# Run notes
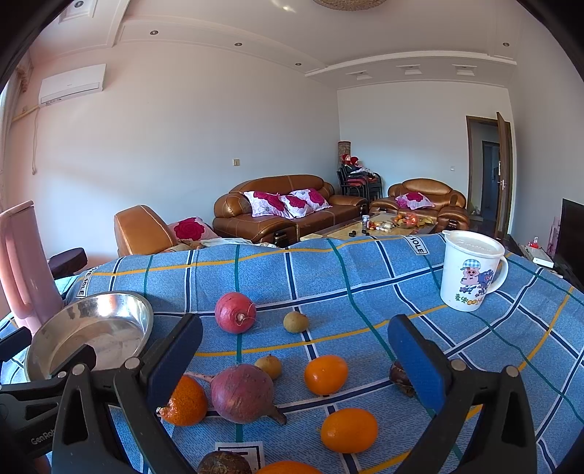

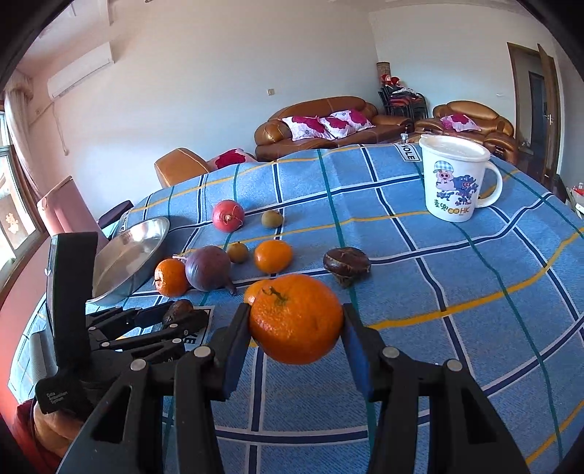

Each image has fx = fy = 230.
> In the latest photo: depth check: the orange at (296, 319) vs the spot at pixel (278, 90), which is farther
the spot at pixel (278, 90)
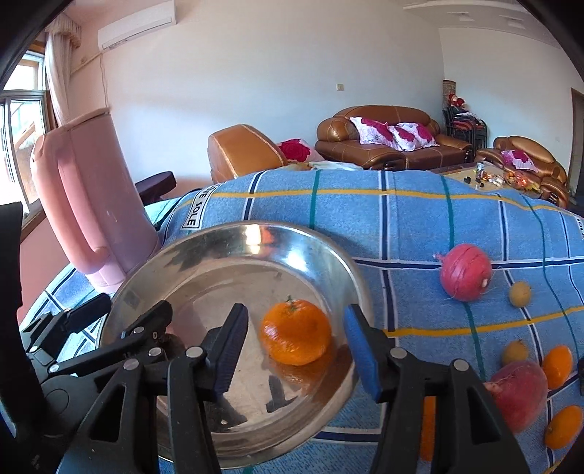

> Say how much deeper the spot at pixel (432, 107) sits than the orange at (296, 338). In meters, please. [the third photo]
about 2.50 m
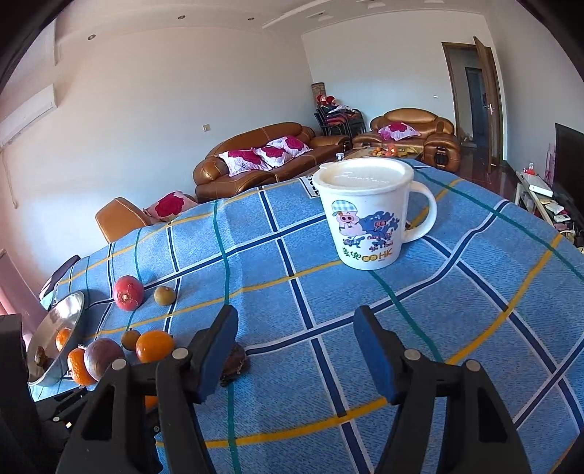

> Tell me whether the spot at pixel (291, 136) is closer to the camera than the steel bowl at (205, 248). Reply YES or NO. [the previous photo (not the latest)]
NO
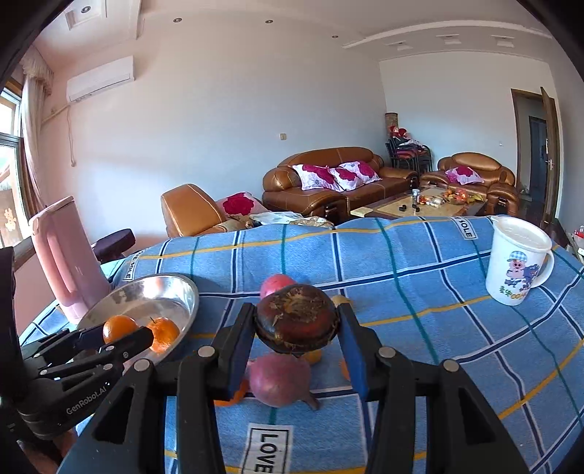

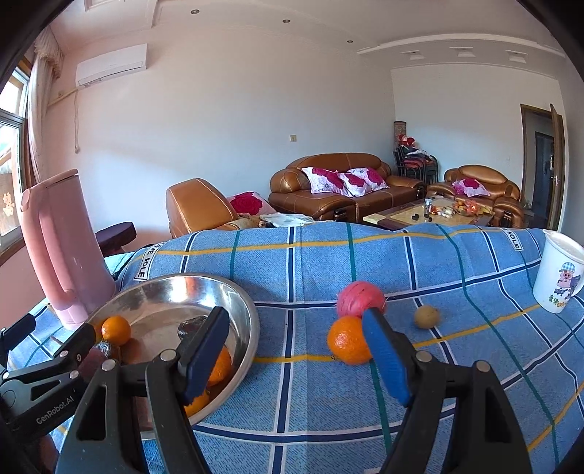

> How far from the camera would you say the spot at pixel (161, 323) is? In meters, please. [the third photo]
about 0.13 m
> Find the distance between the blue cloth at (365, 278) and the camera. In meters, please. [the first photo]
about 0.32 m
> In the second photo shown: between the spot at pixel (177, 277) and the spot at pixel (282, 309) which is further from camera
the spot at pixel (177, 277)
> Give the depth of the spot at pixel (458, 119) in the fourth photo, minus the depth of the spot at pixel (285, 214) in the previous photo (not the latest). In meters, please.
0.84 m
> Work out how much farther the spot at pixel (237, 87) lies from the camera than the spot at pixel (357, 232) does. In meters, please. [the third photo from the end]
about 2.27 m
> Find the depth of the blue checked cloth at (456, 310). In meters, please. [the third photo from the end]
about 0.15 m
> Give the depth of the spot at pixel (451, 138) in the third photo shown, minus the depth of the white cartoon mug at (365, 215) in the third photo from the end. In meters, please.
2.17 m
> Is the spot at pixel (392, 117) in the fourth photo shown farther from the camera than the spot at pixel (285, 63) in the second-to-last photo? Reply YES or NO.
YES
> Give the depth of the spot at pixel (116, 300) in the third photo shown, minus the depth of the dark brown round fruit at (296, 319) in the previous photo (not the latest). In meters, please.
0.07 m
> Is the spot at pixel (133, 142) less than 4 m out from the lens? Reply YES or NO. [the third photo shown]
YES
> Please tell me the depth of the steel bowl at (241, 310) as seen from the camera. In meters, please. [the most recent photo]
about 0.22 m
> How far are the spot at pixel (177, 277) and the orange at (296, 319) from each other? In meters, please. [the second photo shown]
about 0.19 m
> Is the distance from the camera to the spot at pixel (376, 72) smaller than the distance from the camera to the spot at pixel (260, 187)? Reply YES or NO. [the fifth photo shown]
NO
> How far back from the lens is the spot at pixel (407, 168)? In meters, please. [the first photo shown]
about 3.45 m
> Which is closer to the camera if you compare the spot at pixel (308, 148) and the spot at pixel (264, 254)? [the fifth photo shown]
the spot at pixel (264, 254)
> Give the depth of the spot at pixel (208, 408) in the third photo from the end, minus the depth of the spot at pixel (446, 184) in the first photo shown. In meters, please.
-2.78 m
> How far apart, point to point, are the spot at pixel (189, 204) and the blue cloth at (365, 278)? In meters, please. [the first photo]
about 2.46 m
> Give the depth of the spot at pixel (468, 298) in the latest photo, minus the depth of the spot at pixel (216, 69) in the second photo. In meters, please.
-1.59 m
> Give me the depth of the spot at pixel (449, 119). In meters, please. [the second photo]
about 2.11 m
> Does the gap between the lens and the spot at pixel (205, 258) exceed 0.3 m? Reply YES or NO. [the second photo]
NO
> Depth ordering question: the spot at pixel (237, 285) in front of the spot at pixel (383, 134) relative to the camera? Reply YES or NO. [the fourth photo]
YES
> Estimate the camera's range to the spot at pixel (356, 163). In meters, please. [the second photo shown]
about 0.33 m
